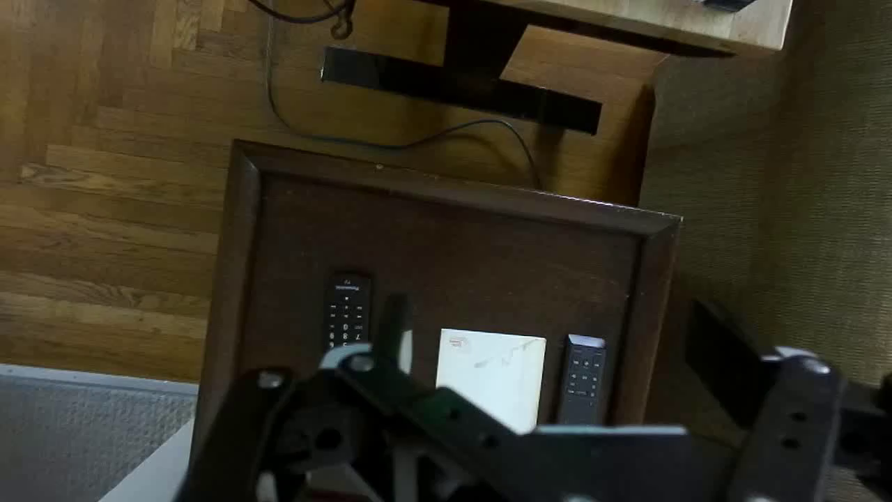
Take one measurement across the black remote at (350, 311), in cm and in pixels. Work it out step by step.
True span ≈ 5.0 cm
Edges: (324, 310), (369, 312)
Span in the image = sqrt((369 - 324)^2 + (312 - 310)^2) = 45 px
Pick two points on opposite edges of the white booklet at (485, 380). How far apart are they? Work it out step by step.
True span ≈ 12.3 cm
Edges: (437, 376), (540, 386)
Span in the image = sqrt((540 - 437)^2 + (386 - 376)^2) = 103 px
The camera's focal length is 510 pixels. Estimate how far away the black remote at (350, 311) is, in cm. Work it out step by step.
Depth = focal length * true span / span in the image = 510 * 5.0 / 45 = 56.7 cm
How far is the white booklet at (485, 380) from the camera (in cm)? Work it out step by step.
Depth = focal length * true span / span in the image = 510 * 12.3 / 103 = 60.9 cm
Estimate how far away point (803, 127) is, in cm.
63.5
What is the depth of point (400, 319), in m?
0.138
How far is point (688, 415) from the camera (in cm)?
76.1
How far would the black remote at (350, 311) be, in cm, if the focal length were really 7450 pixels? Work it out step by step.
Depth = focal length * true span / span in the image = 7450 * 5.0 / 45 = 827.8 cm
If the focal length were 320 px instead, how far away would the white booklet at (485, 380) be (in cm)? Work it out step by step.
Depth = focal length * true span / span in the image = 320 * 12.3 / 103 = 38.2 cm
